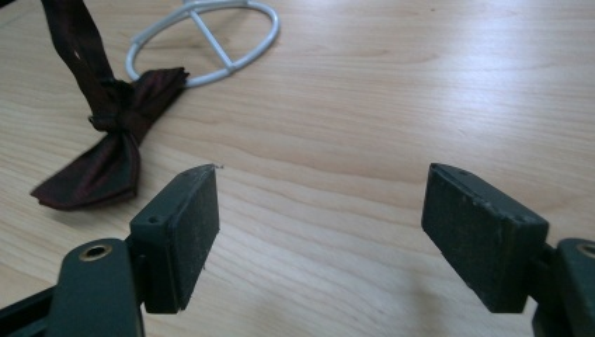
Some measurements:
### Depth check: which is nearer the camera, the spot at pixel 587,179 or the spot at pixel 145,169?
the spot at pixel 587,179

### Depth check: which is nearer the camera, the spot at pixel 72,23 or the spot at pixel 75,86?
the spot at pixel 72,23

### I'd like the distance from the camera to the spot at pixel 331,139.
around 0.170 metres

